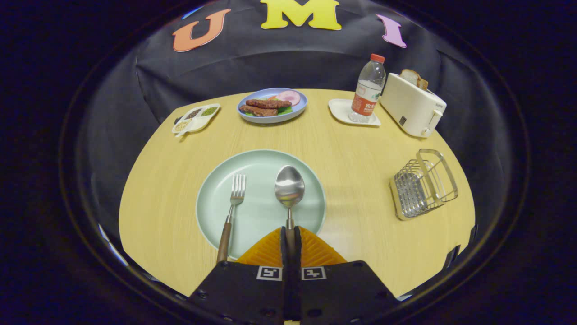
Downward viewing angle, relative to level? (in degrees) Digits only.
54

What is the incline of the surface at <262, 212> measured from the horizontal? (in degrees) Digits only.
0

